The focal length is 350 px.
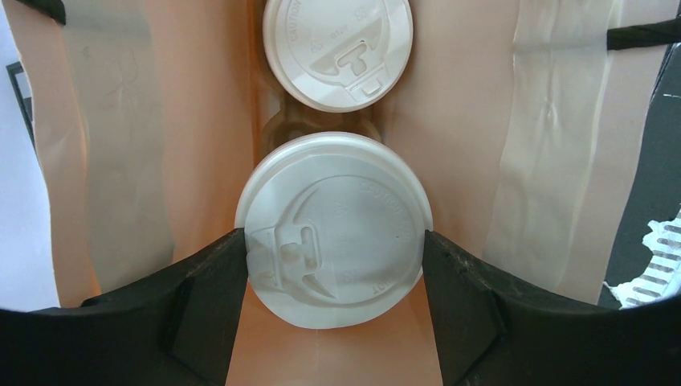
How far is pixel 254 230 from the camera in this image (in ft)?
0.462

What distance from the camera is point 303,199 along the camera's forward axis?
141mm

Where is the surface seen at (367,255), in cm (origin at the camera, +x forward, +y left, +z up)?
(14.9, -1.2, -2.6)

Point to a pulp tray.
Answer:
[312,120]

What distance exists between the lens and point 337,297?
0.503 ft

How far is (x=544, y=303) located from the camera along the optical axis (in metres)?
0.070

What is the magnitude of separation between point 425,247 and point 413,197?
21mm

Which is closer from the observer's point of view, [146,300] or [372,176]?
[146,300]

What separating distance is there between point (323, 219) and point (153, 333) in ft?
0.267

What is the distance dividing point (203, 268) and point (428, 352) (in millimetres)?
135

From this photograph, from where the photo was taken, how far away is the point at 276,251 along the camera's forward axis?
144mm

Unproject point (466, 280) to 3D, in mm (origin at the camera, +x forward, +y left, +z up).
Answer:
(94, -34, -23)

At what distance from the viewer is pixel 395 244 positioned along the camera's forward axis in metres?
0.148

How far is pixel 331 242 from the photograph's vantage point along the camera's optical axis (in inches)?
5.78

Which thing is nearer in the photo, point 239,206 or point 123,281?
point 123,281

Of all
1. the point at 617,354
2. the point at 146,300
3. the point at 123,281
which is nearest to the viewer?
the point at 617,354

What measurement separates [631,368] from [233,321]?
0.112 meters

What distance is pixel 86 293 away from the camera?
87 millimetres
